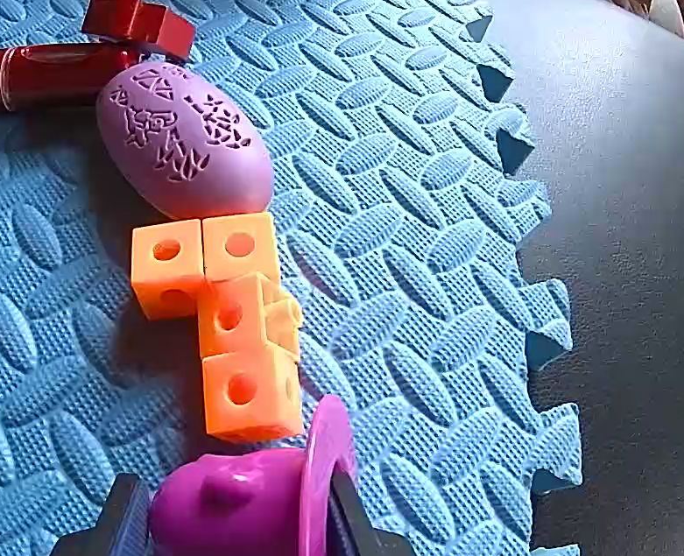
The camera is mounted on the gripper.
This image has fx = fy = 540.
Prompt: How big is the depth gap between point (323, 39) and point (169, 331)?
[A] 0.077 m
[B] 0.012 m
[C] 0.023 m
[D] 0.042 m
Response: [A] 0.077 m

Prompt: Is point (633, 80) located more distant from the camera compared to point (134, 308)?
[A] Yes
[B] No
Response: [A] Yes

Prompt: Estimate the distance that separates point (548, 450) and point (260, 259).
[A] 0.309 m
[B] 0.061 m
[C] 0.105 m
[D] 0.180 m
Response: [C] 0.105 m

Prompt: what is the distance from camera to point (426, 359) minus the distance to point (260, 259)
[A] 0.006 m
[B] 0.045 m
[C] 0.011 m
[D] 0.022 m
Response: [D] 0.022 m

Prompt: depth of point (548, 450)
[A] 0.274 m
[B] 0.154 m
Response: [B] 0.154 m

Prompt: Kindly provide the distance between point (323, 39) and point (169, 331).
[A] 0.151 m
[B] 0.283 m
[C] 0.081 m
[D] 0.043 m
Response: [A] 0.151 m

